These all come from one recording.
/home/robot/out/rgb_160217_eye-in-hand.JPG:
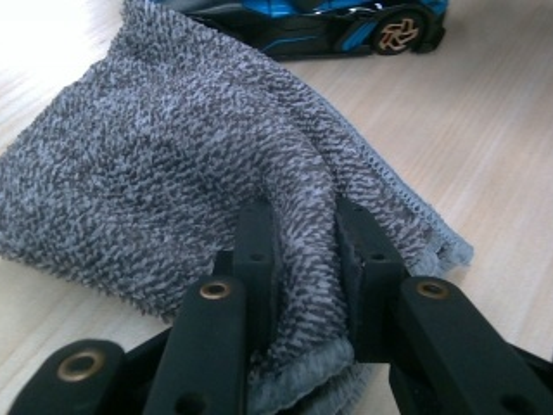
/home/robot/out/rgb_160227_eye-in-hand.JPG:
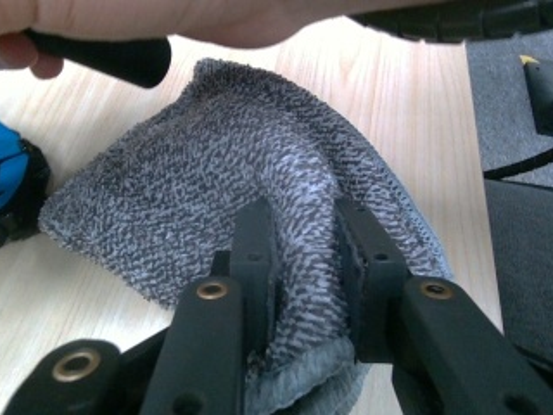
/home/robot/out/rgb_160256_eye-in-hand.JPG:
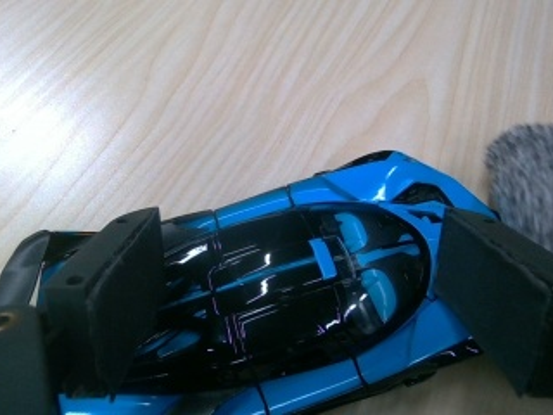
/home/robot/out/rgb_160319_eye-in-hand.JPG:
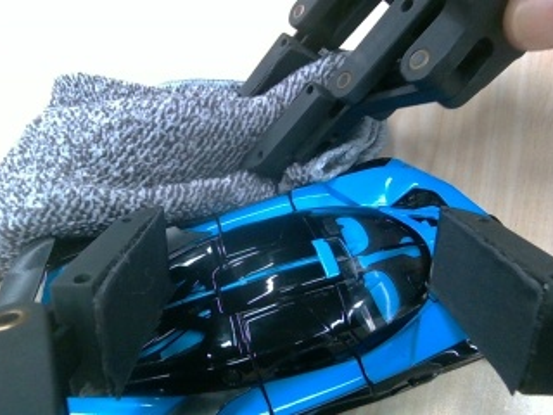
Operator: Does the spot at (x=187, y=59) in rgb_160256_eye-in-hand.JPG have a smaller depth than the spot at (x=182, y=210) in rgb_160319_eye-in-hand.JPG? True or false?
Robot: False
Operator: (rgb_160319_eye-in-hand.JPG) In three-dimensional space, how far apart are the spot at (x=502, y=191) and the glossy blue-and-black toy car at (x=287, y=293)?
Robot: 0.11 metres
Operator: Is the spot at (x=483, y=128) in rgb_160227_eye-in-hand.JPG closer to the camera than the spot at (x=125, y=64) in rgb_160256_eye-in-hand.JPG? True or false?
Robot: False
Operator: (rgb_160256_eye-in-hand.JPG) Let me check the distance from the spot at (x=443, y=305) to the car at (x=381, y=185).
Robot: 0.04 metres
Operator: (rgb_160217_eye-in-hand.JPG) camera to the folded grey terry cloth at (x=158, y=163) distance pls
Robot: 0.09 metres
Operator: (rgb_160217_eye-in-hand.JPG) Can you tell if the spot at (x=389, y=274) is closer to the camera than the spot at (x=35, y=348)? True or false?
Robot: True
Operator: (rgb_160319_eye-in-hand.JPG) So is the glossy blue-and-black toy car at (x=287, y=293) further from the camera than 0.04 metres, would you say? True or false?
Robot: True
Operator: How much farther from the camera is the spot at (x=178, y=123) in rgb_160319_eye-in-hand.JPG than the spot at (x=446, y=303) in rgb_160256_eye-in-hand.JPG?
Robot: 0.02 metres
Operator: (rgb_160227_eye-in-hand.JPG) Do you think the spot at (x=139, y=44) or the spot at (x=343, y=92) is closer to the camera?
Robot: The spot at (x=139, y=44)
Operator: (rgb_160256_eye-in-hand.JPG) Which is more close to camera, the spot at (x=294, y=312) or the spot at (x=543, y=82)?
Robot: The spot at (x=294, y=312)
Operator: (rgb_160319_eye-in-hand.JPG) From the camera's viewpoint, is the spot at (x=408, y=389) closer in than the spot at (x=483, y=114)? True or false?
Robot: True
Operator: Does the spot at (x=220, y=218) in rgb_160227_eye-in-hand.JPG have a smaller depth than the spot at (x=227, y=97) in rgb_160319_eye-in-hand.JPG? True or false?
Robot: True
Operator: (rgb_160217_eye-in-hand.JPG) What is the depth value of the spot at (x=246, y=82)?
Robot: 0.11 metres
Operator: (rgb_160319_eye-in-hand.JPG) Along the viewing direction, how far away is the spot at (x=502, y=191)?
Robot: 0.15 metres
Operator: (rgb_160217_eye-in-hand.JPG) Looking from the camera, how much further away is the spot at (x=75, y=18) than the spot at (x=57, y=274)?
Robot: 0.09 metres
